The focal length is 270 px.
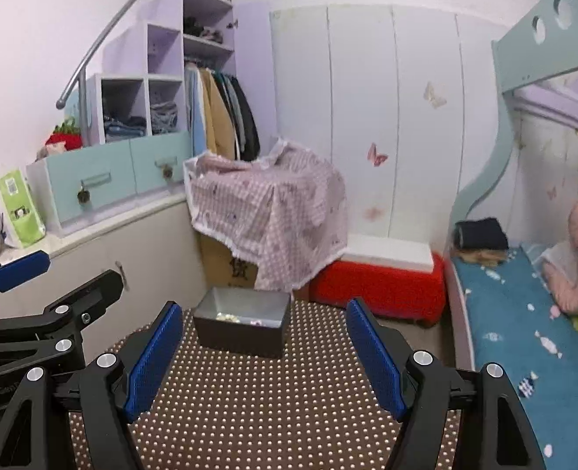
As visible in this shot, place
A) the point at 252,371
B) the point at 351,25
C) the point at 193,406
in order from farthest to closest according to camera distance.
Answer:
the point at 351,25 → the point at 252,371 → the point at 193,406

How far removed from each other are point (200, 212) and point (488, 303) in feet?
4.317

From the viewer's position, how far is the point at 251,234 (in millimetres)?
1036

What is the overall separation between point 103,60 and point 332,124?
1381 millimetres

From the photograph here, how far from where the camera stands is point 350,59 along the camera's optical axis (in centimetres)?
132.5

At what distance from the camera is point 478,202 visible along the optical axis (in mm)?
1312

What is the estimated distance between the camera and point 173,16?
0.984 metres

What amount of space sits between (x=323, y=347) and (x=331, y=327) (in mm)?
55

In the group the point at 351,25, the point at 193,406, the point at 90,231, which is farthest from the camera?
the point at 351,25

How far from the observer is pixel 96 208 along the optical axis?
83.4 centimetres

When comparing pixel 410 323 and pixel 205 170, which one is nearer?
pixel 205 170

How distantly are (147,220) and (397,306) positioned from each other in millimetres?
1313

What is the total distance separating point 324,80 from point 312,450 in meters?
1.681

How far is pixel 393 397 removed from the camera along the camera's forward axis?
2.66 inches

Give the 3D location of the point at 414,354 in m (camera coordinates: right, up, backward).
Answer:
(0.043, -0.039, -0.077)

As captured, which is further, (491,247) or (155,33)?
(491,247)

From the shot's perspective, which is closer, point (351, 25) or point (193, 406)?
point (193, 406)

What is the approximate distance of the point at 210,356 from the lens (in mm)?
393

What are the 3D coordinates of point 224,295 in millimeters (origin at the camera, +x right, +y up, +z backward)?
(-116, -110, -473)

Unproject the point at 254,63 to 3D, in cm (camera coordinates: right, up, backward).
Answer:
(-18.9, 108.3, -145.9)

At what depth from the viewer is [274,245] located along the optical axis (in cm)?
100.4

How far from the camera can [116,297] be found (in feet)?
0.415

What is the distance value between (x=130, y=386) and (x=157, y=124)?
1.303 metres
